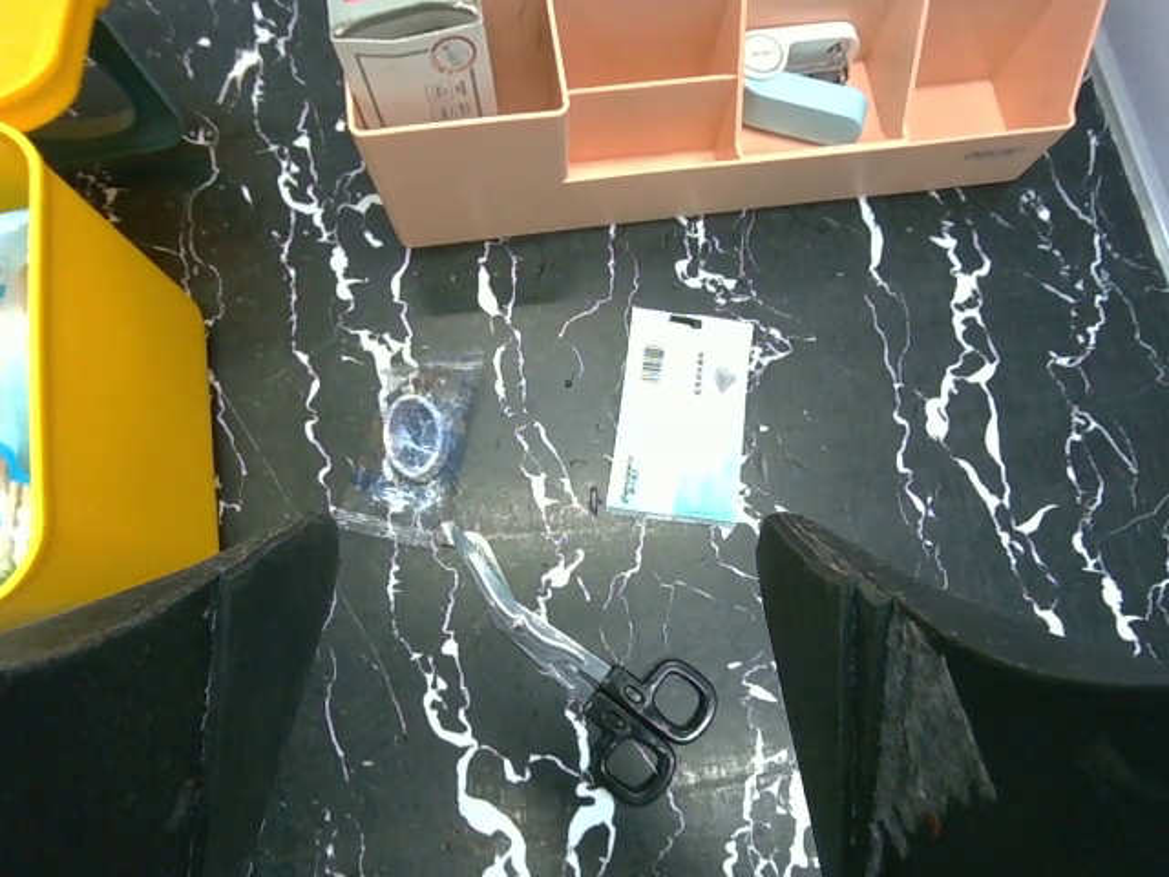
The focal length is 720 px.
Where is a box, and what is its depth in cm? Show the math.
Position in the image: (415, 59)
Opposite edges: (342, 65), (488, 52)
Apparent span = sqrt((488 - 342)^2 + (65 - 52)^2) = 147 px
True span: about 5.3 cm
Distance = focal length * true span / apparent span = 720 * 5.3 / 147 = 26.0 cm
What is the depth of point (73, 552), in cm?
21.1
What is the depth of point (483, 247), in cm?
35.7
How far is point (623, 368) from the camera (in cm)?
34.5
